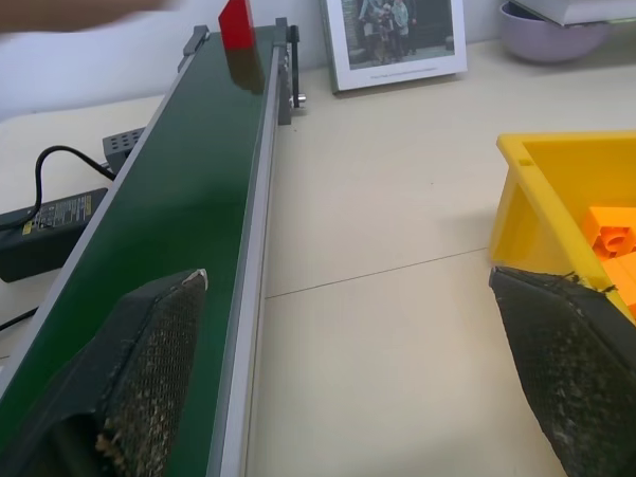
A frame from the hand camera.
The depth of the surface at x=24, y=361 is 16.0 cm.
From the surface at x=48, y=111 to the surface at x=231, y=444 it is 58.1 cm.
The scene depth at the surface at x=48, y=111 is 54.7 cm.
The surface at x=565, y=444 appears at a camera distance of 7.3 cm.
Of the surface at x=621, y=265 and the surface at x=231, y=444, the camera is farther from the surface at x=621, y=265.
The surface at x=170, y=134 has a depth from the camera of 30.7 cm.
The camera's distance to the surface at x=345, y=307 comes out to 26.4 cm.
